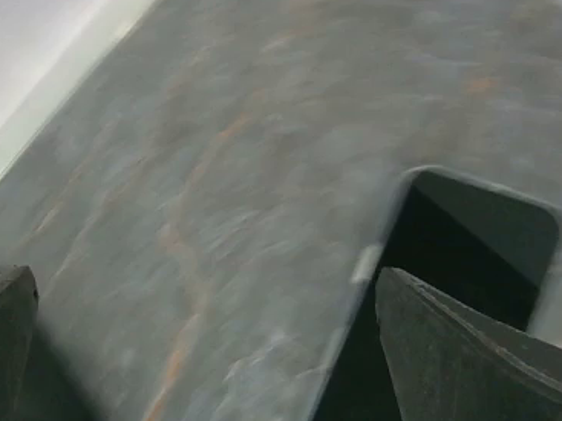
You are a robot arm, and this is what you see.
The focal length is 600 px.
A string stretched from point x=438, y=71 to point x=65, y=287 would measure 0.223 m.
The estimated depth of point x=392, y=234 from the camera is 0.279 m.
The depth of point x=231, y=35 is 0.322 m.
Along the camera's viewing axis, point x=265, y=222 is 0.300 m out.
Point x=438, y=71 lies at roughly 0.295 m from the camera.
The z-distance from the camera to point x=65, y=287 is 0.318 m.
